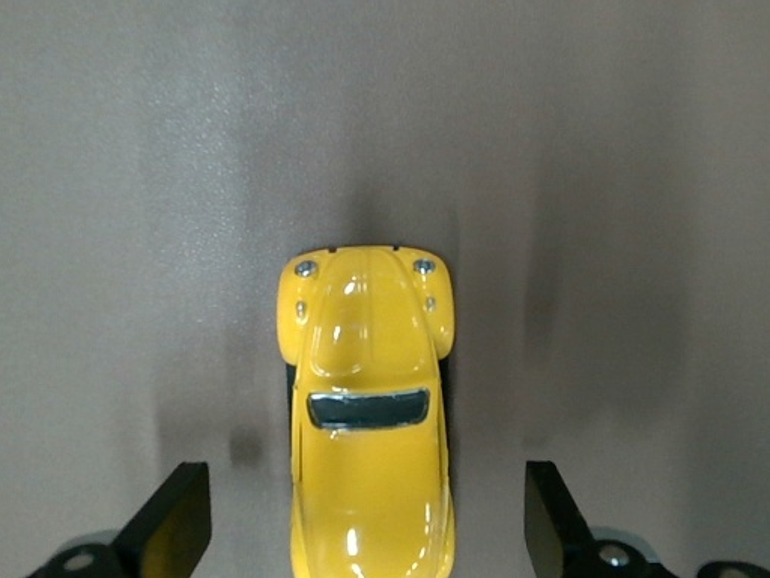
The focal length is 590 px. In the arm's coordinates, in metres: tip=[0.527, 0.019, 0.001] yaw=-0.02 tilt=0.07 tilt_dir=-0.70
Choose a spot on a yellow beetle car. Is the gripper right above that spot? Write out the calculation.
Yellow beetle car: pixel (364, 313)
Where the gripper would land: (368, 477)
Offset right in the image ≈ 0.001 m
Offset up in the image ≈ 0.050 m
Image right, in the arm's axes = (cos(yaw), sin(yaw)) = (cos(-0.02), sin(-0.02)) = (1.000, -0.020)
Image up, in the arm's axes = (-sin(yaw), cos(yaw)) = (0.020, 1.000)
Move = offset right × image right + offset up × image up = 0.001 × (1.000, -0.020) + 0.050 × (0.020, 1.000) = (0.002, 0.050) m
New position = tip + move = (0.527, 0.019) + (0.002, 0.050) = (0.529, 0.069) m
Distance to move = √(0.002² + 0.050²) = 0.050 m
Lined up (within 0.02 m)? 0.050 ≥ 0.02, so no
